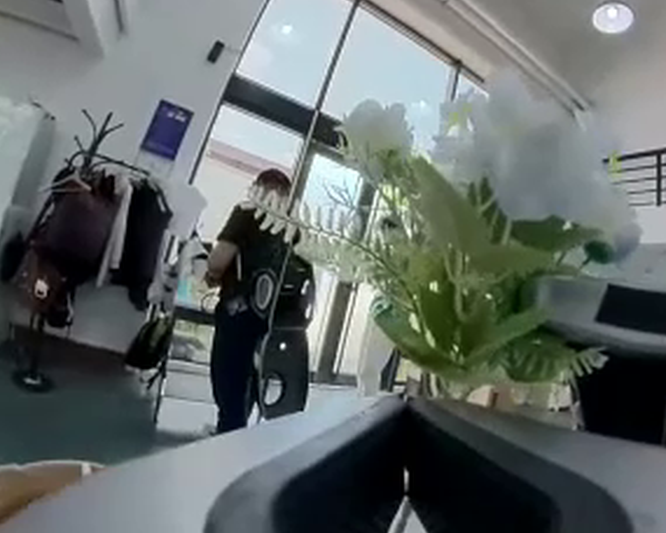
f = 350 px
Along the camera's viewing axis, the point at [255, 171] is 135 in out.
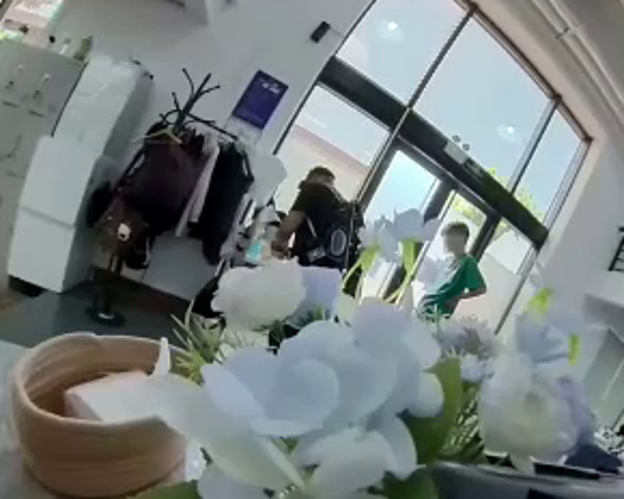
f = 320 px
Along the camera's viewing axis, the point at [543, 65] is 139 in out.
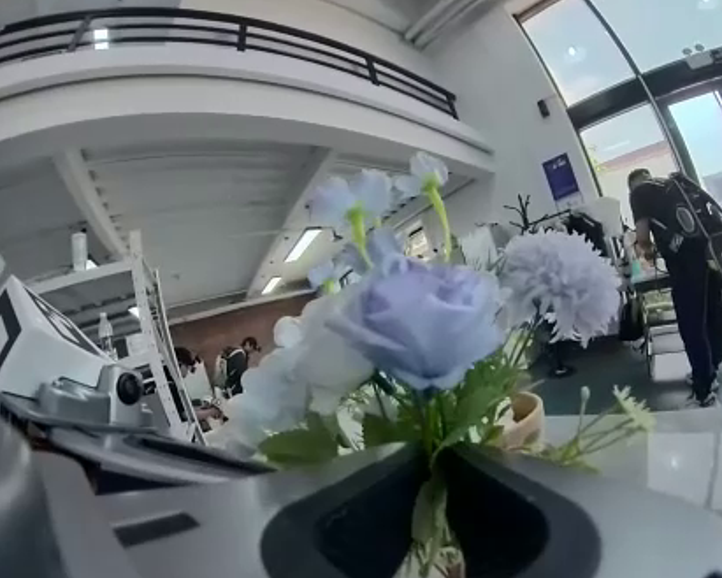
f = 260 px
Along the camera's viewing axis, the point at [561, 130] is 84 in out.
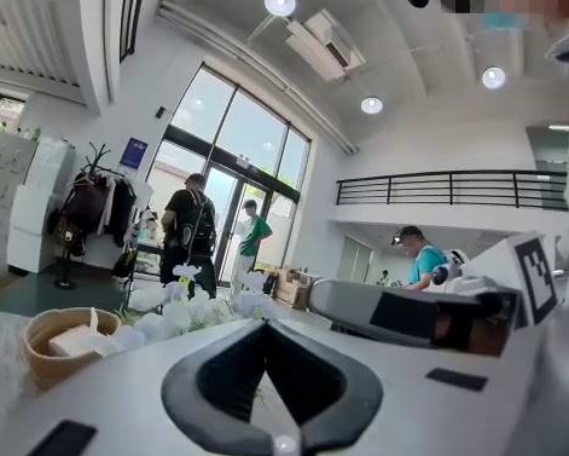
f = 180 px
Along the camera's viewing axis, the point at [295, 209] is 193 in out.
